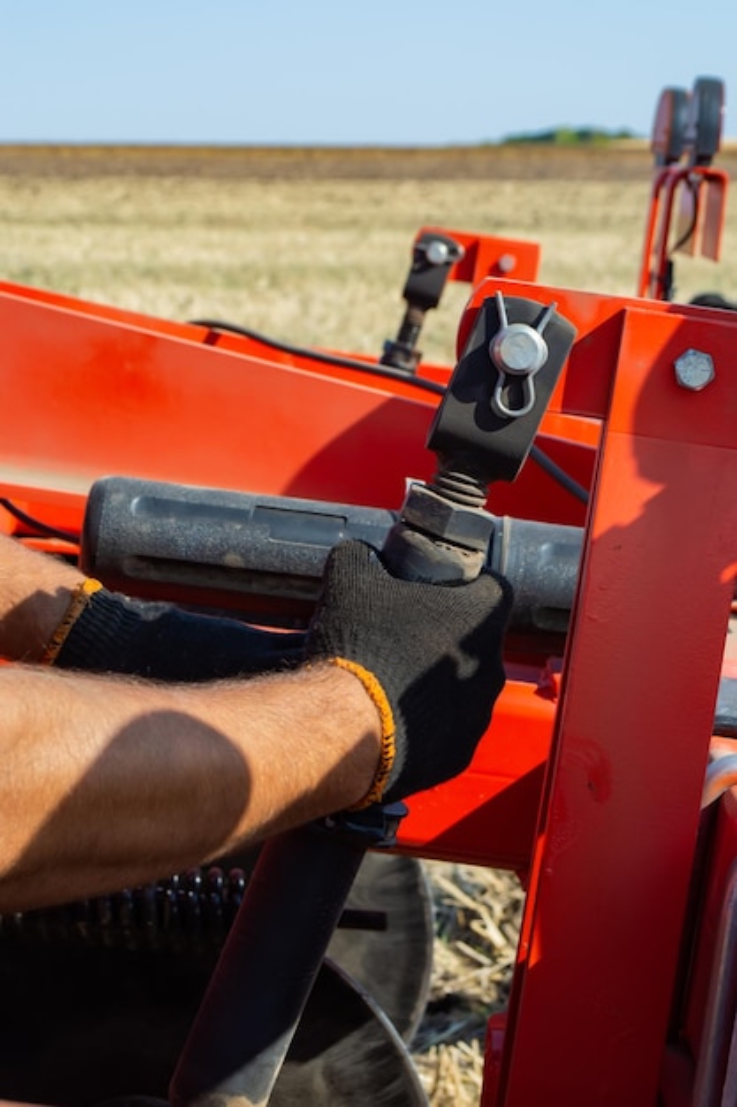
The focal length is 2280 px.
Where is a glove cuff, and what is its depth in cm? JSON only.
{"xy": [386, 731], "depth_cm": 145.2}
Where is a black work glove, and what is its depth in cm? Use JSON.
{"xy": [416, 658], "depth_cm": 147.3}
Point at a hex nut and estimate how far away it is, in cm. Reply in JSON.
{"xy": [448, 519], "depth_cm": 146.5}
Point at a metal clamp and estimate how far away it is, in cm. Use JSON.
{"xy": [518, 359], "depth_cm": 140.4}
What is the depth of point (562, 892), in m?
1.46
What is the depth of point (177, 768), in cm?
136.3
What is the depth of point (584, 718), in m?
1.45
